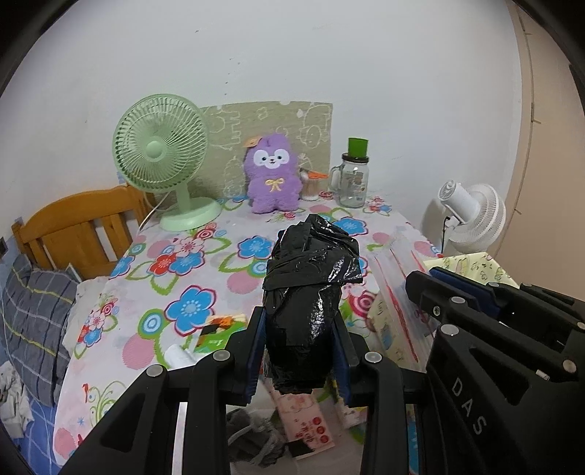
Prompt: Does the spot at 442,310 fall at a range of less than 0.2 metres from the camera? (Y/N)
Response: Y

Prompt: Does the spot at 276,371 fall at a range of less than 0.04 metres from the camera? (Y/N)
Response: N

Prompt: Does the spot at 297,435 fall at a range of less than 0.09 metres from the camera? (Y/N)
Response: N

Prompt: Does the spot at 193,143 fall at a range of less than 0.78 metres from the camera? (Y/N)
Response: Y

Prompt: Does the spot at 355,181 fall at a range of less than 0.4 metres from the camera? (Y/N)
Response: N

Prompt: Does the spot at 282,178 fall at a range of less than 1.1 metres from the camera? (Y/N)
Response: Y

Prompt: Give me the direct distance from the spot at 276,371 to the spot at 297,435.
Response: approximately 0.132 metres

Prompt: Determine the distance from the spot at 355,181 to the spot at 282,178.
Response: approximately 0.188 metres

